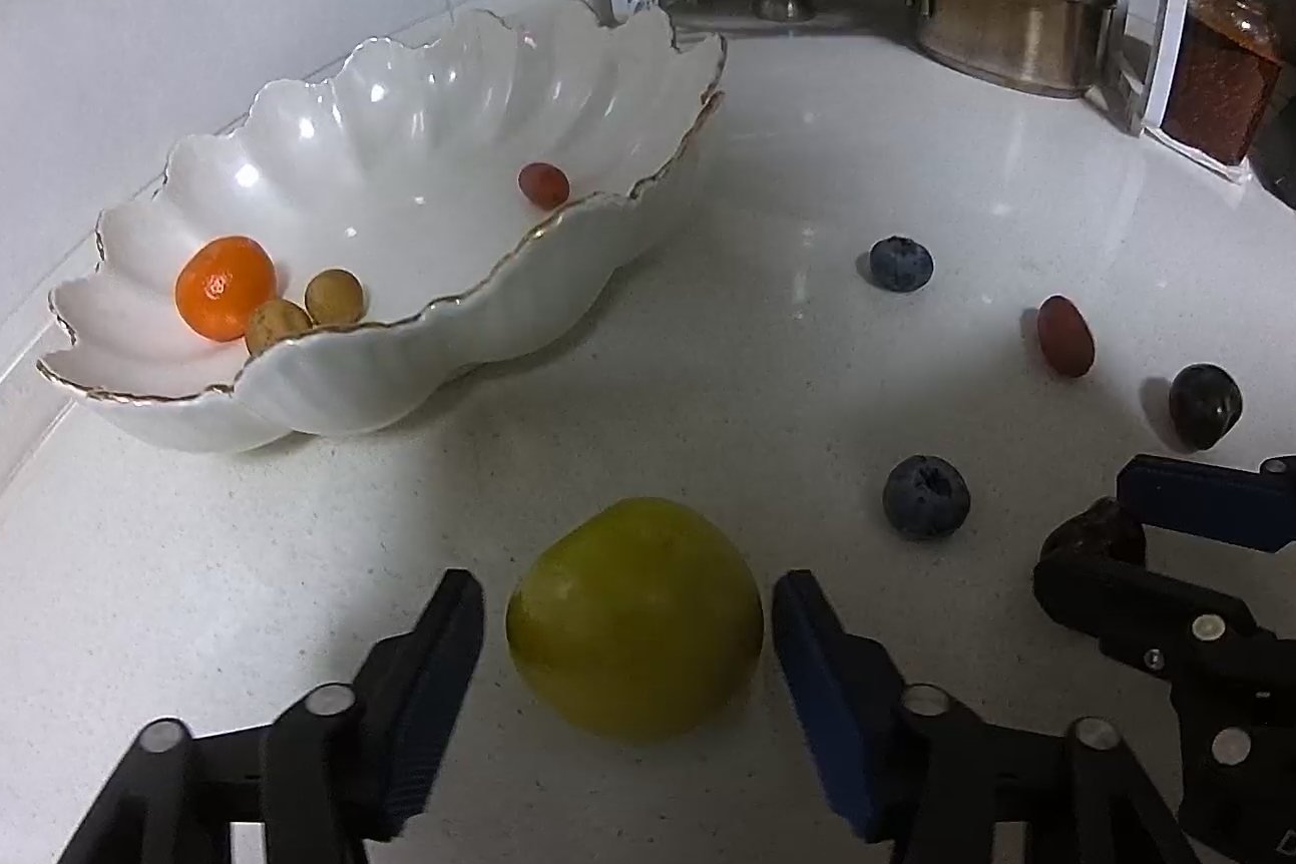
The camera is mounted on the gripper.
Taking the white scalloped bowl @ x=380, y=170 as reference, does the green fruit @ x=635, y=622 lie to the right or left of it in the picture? right
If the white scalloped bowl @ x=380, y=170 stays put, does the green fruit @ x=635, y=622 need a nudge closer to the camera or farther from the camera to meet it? farther
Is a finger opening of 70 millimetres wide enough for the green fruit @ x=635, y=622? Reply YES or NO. YES.
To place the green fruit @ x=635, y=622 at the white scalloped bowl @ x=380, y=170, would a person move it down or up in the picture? up
